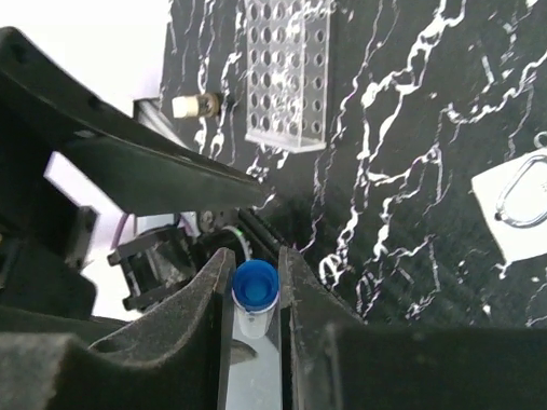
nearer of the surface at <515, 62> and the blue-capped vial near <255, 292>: The blue-capped vial near <255, 292>.
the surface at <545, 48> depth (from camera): 25.8 cm.
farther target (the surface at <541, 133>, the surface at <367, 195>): The surface at <367, 195>.
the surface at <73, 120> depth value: 17.8 cm.
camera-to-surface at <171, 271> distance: 45.9 cm.
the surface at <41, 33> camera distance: 58.9 cm.
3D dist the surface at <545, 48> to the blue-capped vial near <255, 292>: 23.1 cm.
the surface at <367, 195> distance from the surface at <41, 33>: 47.0 cm.
